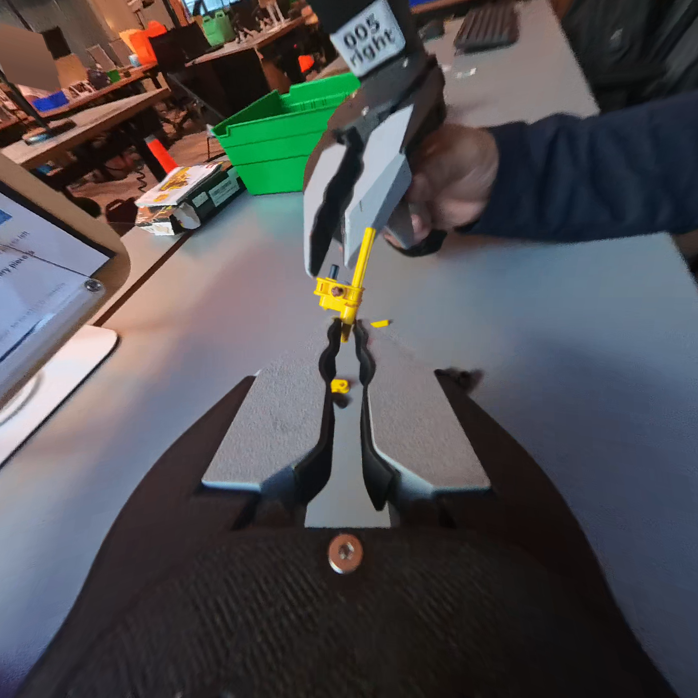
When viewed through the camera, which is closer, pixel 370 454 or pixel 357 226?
pixel 370 454

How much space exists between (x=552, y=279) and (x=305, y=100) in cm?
55.8

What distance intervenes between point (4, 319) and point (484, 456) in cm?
35.2

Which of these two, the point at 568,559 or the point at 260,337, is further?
the point at 260,337

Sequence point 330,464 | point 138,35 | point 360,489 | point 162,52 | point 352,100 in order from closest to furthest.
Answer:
point 330,464, point 360,489, point 352,100, point 162,52, point 138,35

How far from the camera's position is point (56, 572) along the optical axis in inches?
7.70

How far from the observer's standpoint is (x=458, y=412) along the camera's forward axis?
0.083 m

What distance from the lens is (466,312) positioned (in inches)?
9.85

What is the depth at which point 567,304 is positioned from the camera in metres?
0.232

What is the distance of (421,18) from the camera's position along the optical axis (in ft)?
6.426

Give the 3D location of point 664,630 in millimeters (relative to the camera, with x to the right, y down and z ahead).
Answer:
(132, 118, 123)

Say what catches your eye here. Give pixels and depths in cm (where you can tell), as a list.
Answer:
- long yellow axle (362, 256): 13.9 cm
- table (529, 339): 22.1 cm
- yellow pin (379, 323)
- yellow lego assembly (339, 296): 13.9 cm
- green bin (279, 151): 43.1 cm

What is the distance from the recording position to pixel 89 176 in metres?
3.830

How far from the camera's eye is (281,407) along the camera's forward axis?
3.29 inches

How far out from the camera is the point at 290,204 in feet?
1.504

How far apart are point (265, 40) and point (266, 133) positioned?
2.967 meters

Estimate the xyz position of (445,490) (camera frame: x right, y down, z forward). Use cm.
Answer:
(2.1, 3.1, 6.3)

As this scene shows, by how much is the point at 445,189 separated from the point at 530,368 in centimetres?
14.8
